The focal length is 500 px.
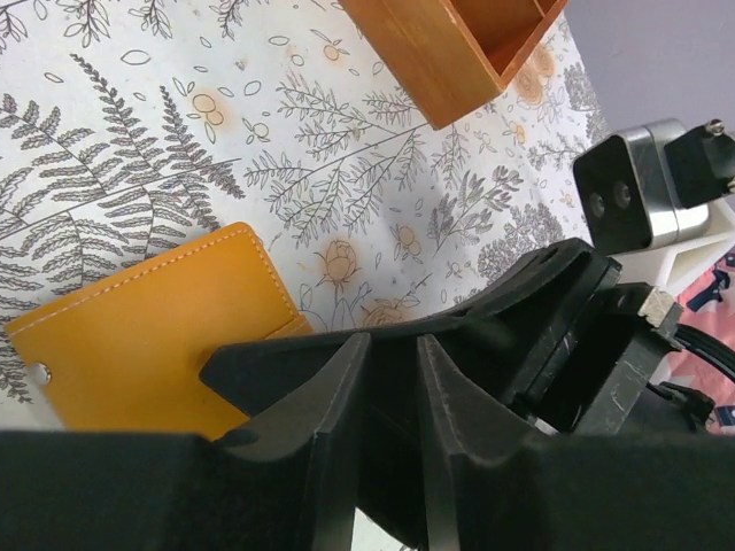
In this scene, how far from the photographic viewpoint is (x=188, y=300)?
0.532 ft

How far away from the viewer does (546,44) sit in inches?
15.38

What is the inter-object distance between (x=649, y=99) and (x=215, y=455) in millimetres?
516

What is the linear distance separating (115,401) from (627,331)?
0.146 m

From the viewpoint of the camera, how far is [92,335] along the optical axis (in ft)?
0.480

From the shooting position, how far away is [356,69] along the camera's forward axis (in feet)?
0.831

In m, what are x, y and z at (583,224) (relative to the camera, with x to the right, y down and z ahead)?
(0.166, -0.039, 0.368)

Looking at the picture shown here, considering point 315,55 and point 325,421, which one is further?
point 315,55

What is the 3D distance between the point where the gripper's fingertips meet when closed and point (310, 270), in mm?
74

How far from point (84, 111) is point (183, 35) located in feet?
0.176

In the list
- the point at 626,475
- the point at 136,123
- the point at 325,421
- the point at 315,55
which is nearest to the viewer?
the point at 626,475

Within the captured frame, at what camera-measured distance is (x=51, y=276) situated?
15.5cm

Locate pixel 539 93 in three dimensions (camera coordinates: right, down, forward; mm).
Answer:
(131, -138, 367)

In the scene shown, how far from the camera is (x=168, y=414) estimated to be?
0.502ft

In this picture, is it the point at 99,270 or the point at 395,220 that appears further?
the point at 395,220

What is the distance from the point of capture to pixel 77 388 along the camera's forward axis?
0.469 feet

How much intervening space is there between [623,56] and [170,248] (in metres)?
0.445

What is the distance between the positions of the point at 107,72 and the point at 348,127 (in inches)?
4.06

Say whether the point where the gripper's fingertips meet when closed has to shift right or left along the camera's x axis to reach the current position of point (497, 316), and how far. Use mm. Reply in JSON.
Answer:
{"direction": "right", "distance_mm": 31}

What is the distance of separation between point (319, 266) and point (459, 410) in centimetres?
13.6

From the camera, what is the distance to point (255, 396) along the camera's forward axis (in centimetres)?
14.9

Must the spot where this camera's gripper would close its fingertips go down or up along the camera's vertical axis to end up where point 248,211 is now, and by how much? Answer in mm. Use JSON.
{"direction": "up", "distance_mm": 46}

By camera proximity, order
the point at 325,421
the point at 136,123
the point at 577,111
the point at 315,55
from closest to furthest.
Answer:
the point at 325,421 → the point at 136,123 → the point at 315,55 → the point at 577,111

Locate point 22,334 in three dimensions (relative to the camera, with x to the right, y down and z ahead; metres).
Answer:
(-0.094, 0.016, 0.140)

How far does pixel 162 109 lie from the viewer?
7.38 inches

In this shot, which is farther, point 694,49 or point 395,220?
point 694,49

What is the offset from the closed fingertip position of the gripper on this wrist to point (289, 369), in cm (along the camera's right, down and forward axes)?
(-3.1, 0.8, 0.1)
